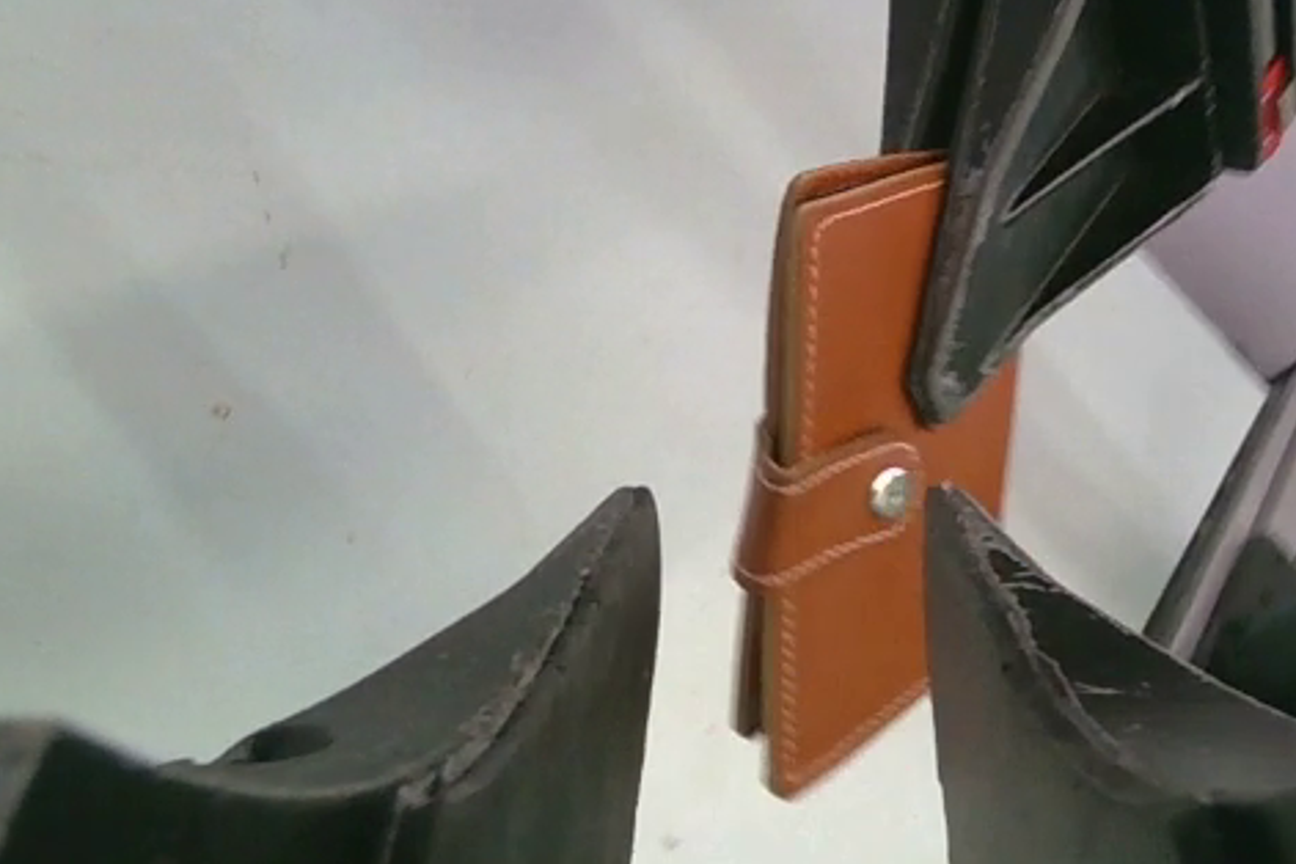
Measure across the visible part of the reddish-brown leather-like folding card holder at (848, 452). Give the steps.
Real span ≈ 11.0 cm
Opposite edges: (835, 767), (918, 154)
Apparent span = √((918 - 835)² + (767 - 154)²) = 619 px
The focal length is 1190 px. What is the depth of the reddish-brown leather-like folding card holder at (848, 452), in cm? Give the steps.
Depth = focal length · real span / apparent span = 1190 · 11.0 / 619 = 21.1 cm
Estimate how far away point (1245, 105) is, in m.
0.221
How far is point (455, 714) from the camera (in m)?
0.079
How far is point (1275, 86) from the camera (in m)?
0.223
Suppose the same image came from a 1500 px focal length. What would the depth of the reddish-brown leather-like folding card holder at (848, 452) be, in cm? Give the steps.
Depth = focal length · real span / apparent span = 1500 · 11.0 / 619 = 26.7 cm
